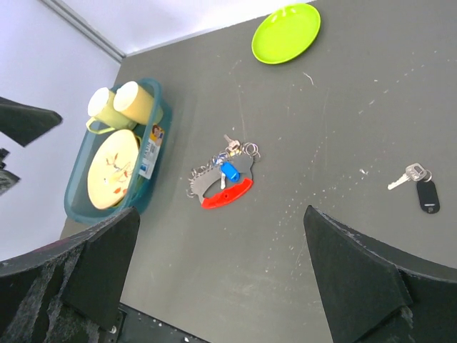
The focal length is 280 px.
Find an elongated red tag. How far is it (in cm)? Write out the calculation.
Position in the image: (227, 195)
Edge pixels: (203, 207), (253, 183)
Size in pixels = sqrt((253 - 203)**2 + (207 - 183)**2) = 55 px
True size ~ 11.4 cm
Depth = focal length * true size / size in pixels = 280 * 11.4 / 55 = 58.0 cm
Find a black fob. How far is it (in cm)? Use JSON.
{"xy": [429, 197], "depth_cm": 37.5}
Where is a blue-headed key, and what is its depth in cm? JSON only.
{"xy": [228, 172], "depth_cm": 55.5}
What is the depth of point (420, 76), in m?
0.43
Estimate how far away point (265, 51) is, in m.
0.62
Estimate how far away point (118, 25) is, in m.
0.85
